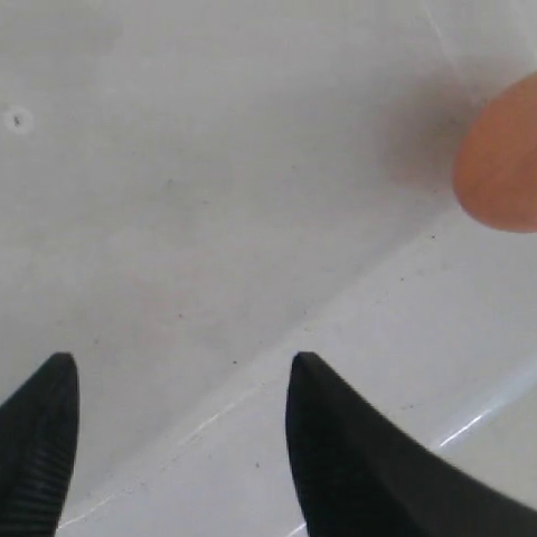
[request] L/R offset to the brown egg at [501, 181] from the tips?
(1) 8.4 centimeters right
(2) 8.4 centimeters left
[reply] (1) 8.4 centimeters right
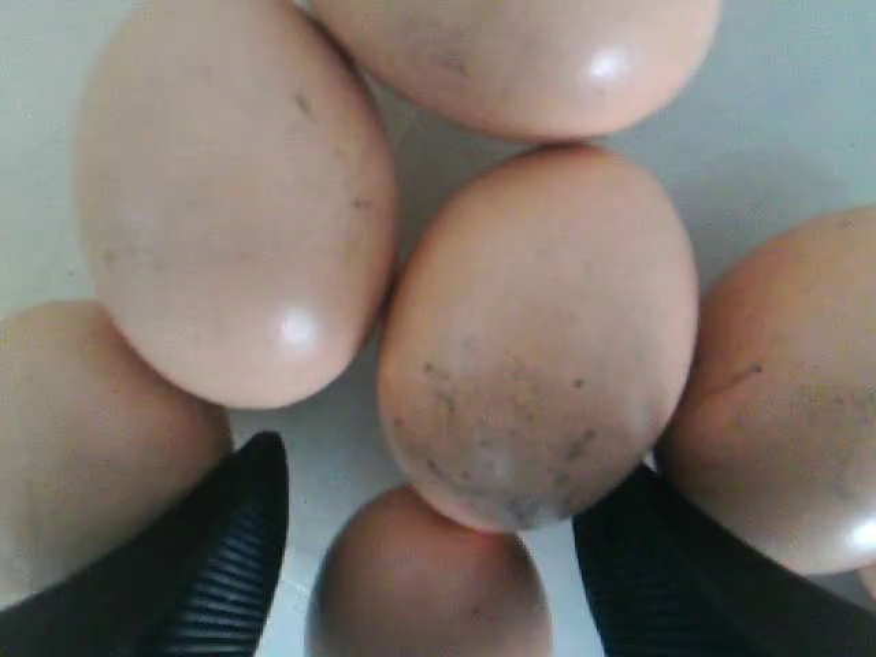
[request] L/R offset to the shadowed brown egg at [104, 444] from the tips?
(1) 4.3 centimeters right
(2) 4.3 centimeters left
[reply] (2) 4.3 centimeters left
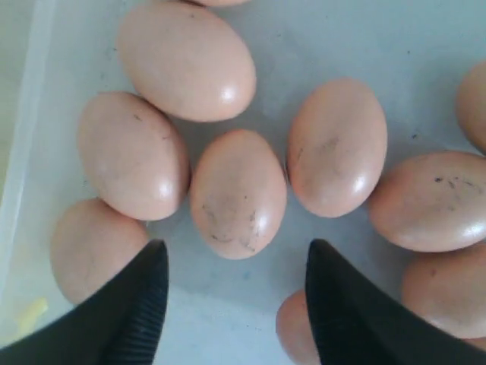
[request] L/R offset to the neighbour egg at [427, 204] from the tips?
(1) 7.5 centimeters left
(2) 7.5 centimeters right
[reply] (2) 7.5 centimeters right
